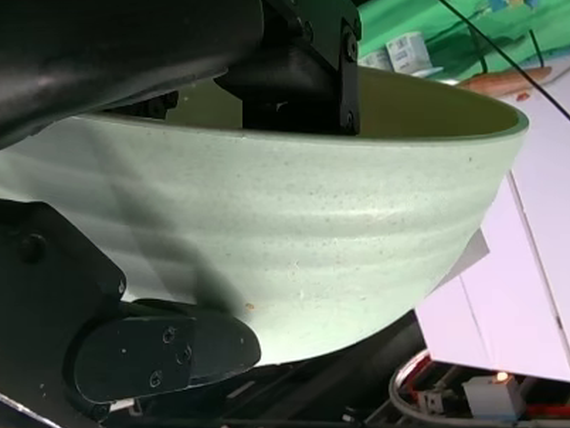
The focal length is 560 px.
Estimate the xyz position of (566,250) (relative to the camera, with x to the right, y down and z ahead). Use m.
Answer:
(0.854, 0.110, 1.694)

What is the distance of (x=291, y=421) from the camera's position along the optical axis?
14.016 ft

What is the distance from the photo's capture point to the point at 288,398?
187.97 inches

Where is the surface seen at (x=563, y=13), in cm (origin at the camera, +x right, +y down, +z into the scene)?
(51.5, -37.2, 102.2)

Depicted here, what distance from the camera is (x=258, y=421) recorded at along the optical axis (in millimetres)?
4399

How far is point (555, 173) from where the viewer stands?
5.462 ft

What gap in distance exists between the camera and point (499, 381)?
321.9 cm

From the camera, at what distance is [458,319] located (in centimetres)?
204.2

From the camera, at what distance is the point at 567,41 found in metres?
1.33

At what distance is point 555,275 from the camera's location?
173.8cm

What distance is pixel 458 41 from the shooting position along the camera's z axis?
93.6 cm
